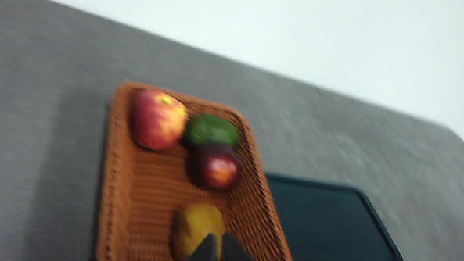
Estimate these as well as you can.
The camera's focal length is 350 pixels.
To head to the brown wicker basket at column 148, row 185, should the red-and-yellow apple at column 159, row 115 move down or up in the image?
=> Down
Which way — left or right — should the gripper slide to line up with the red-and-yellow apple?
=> Left
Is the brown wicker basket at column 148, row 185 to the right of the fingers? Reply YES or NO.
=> NO
